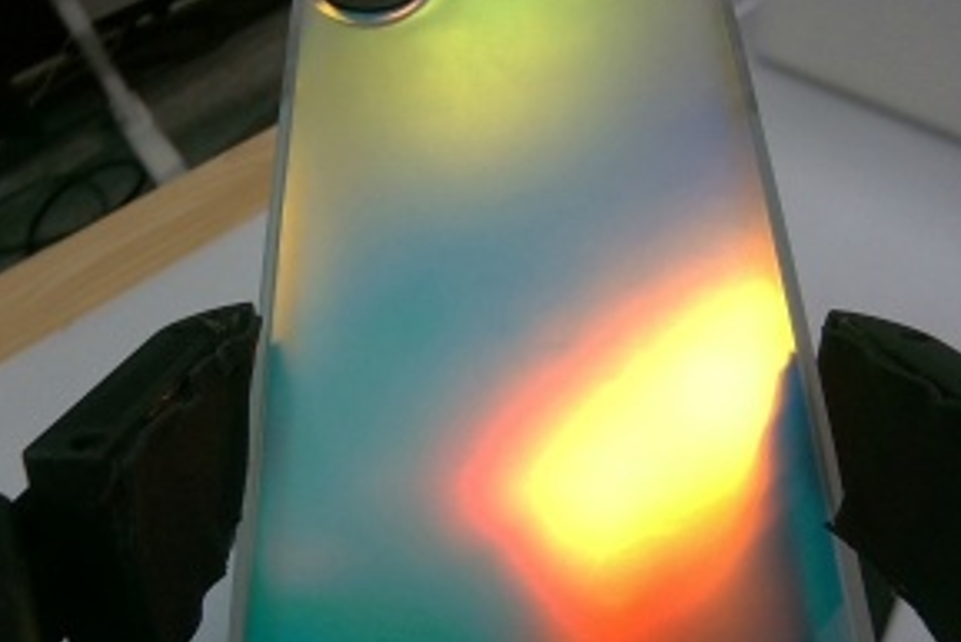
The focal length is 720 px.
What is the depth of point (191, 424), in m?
0.08
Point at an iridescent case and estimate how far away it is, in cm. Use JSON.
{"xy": [540, 550], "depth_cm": 8.4}
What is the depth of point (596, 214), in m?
0.09
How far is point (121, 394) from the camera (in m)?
0.07
